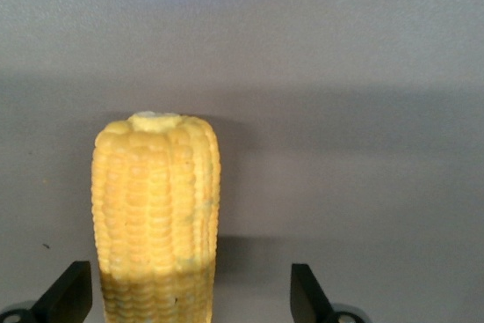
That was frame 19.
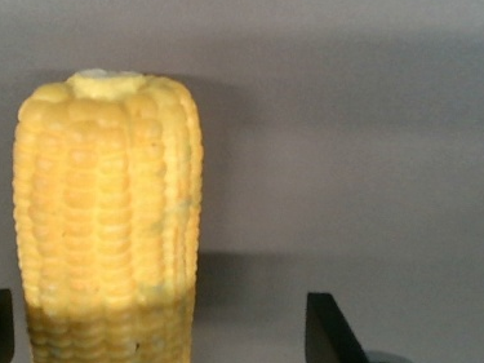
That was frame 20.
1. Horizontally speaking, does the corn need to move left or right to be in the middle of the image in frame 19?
right
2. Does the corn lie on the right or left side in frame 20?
left
